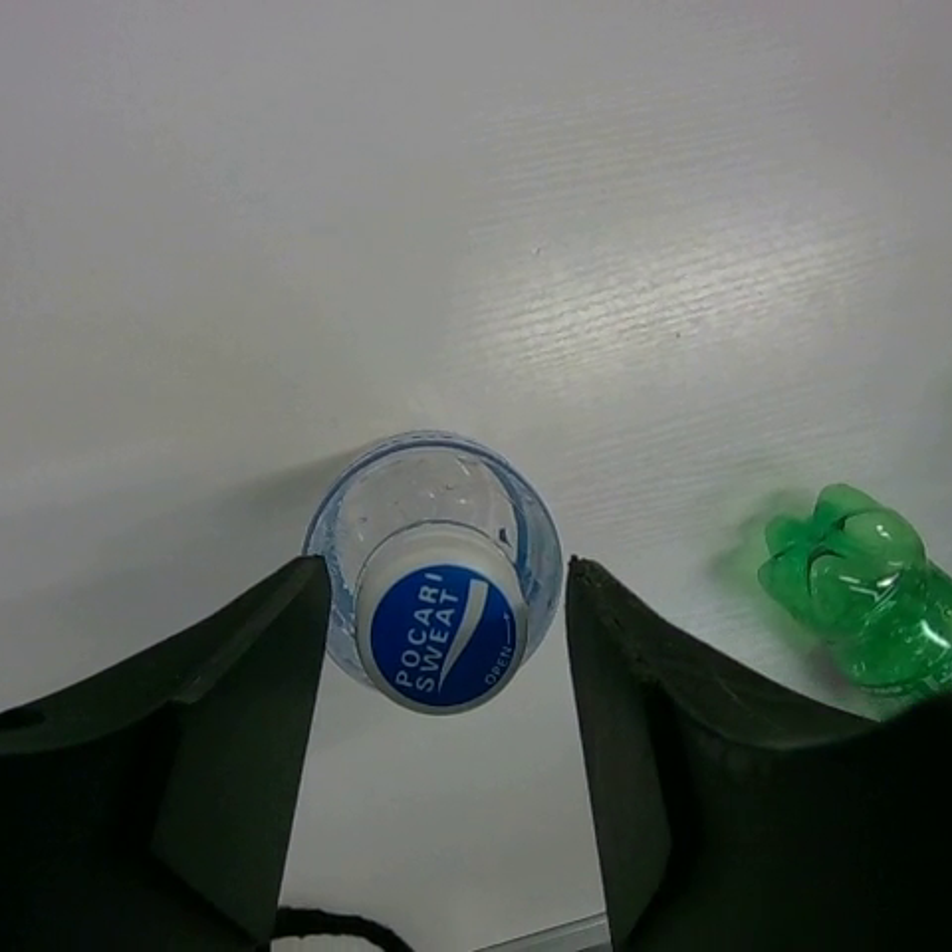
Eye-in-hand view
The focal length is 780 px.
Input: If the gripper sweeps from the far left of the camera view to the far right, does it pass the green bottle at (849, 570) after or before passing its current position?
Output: after
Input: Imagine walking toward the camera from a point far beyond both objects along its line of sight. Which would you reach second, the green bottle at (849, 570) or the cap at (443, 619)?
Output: the cap
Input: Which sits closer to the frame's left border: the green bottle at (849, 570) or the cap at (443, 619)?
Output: the cap
